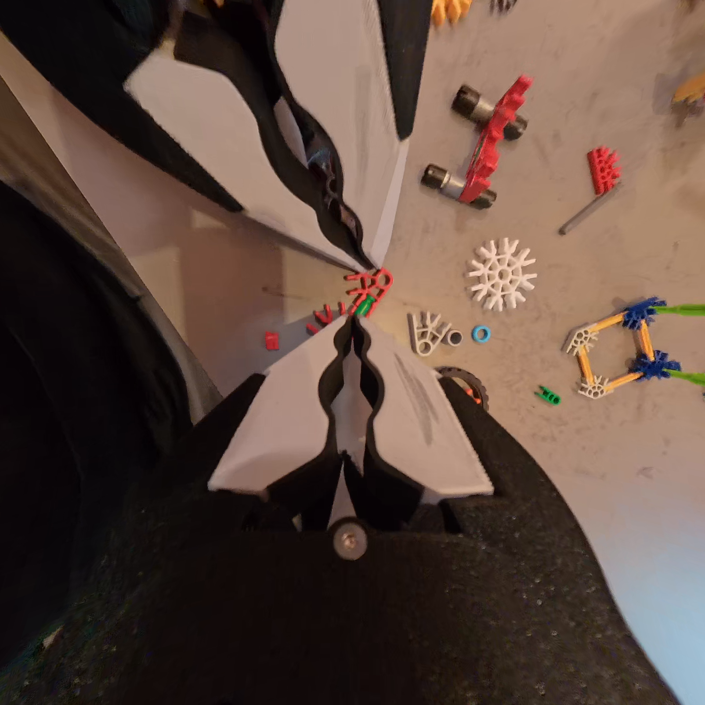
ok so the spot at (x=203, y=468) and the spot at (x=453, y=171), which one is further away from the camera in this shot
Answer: spot at (x=453, y=171)
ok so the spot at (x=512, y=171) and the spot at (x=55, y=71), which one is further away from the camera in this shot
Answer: spot at (x=512, y=171)
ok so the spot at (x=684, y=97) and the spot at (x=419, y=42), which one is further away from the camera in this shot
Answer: spot at (x=684, y=97)
